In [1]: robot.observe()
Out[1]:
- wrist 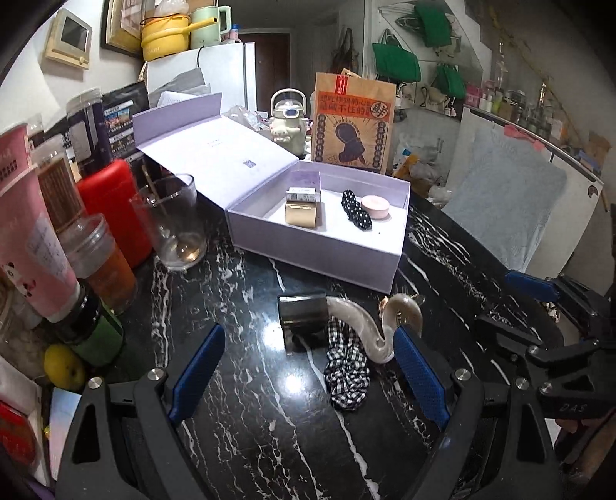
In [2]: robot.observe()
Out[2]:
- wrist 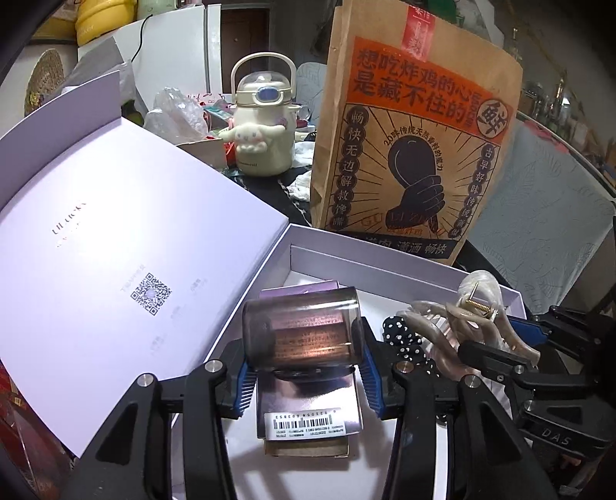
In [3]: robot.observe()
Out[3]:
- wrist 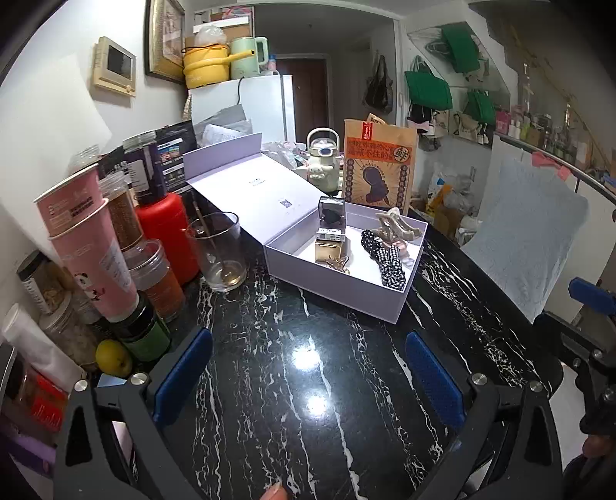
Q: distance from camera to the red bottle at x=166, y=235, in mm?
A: Approximately 326 mm
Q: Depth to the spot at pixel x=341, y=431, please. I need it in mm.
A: Approximately 194 mm
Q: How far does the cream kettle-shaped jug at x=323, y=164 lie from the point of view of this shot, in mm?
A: Approximately 634 mm
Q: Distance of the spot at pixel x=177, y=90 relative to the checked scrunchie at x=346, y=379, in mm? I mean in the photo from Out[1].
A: Approximately 747 mm
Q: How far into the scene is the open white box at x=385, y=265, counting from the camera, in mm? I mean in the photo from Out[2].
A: Approximately 185 mm
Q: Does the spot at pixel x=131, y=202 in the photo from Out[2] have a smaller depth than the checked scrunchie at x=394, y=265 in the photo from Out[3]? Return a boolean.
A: True
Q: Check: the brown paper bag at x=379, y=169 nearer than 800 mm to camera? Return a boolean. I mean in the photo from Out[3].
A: True
